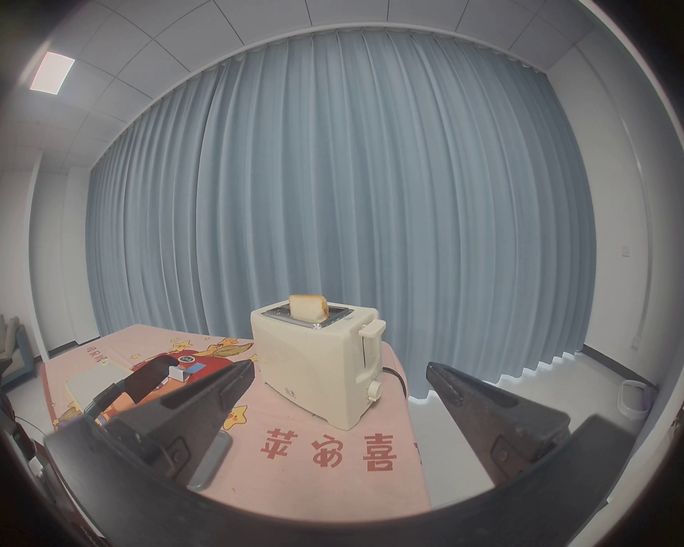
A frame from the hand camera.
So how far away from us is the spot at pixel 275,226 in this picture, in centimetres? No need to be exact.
95 cm
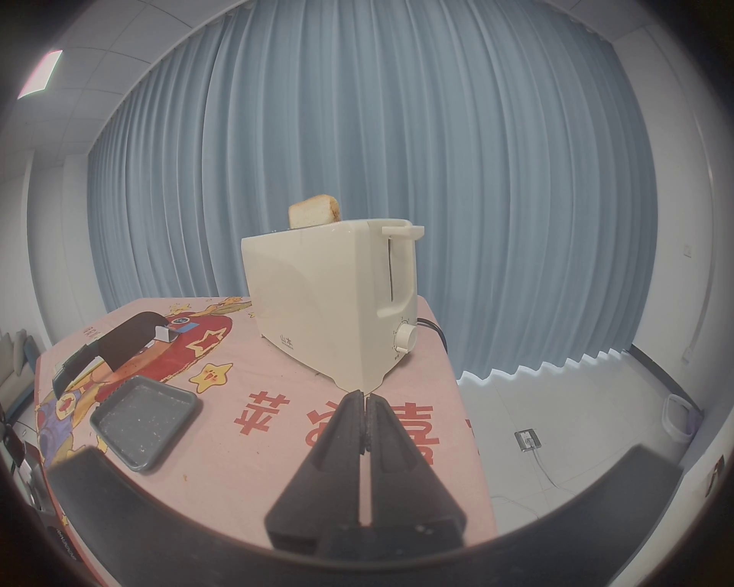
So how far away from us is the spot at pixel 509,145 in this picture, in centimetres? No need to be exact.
58 cm
